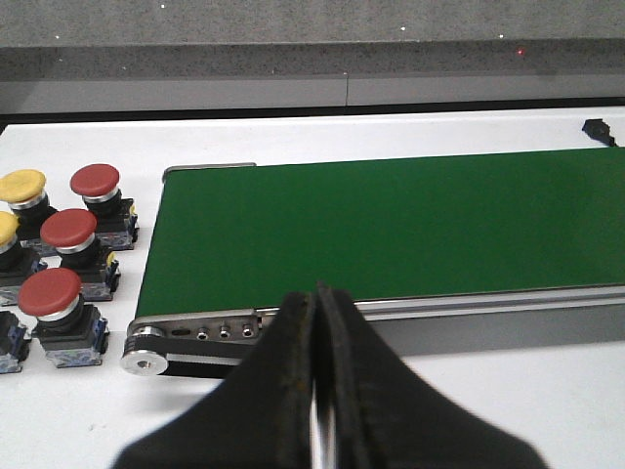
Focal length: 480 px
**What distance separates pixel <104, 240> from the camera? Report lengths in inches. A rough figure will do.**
about 17 inches

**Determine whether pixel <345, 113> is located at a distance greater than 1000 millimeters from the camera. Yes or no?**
no

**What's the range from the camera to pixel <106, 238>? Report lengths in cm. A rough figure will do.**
about 42 centimeters

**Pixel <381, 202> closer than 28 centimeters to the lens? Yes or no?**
no

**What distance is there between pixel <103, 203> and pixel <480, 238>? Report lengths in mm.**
about 301 millimeters

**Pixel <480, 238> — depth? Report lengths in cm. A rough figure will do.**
about 35 centimeters

